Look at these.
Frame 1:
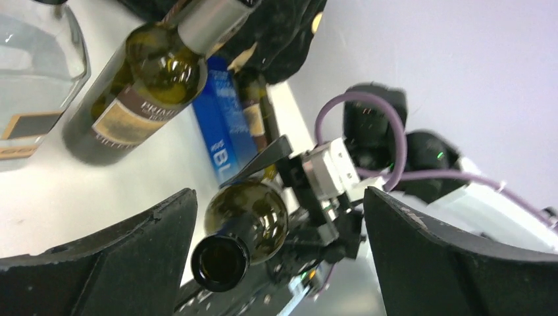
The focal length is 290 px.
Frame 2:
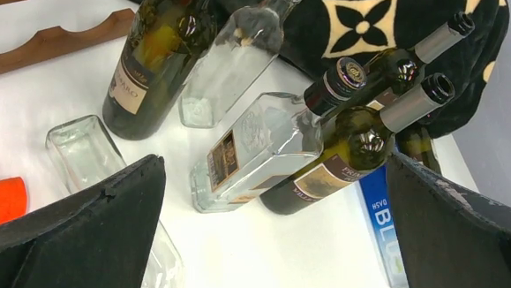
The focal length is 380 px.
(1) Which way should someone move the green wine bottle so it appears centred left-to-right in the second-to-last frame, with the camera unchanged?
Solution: right
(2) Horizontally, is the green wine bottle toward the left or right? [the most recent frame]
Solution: left
